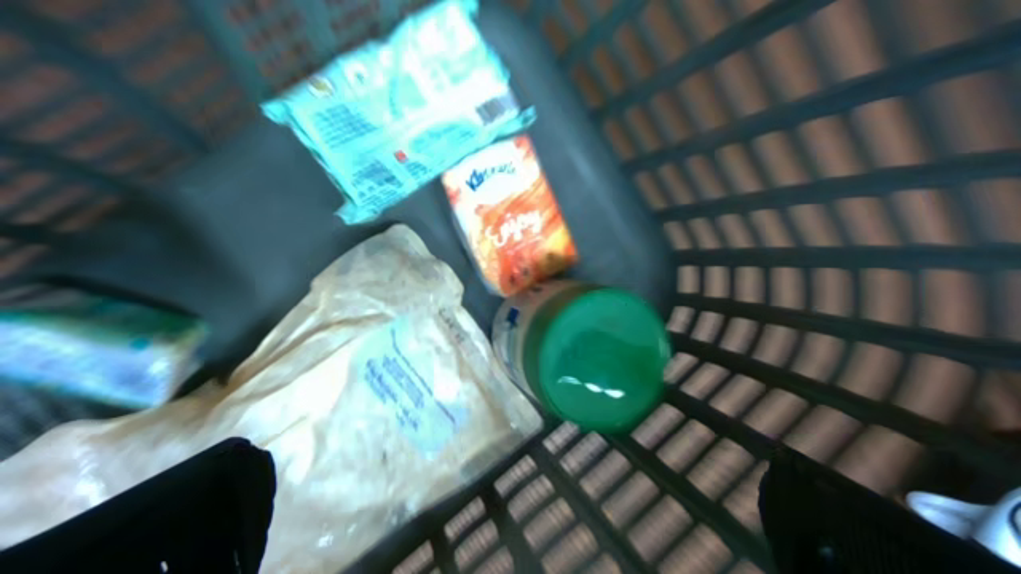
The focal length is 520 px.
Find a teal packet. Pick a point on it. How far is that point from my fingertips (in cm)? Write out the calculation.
Where the fingertips would meet: pixel (507, 471), depth ≈ 9.5 cm
Teal packet: pixel (406, 104), depth ≈ 26.3 cm
Ahead = object depth − fingertip depth = 26.3 − 9.5 = 16.8 cm
Right of the fingertips ≈ -5.3 cm
Down from the fingertips ≈ -12.7 cm
Total distance = √(ahead² + right² + down²) = √(16.8² + (-5.3)² + (-12.7)²) = 21.7 cm
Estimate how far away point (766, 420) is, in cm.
22.4
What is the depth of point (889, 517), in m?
0.067
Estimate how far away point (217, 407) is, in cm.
23.0
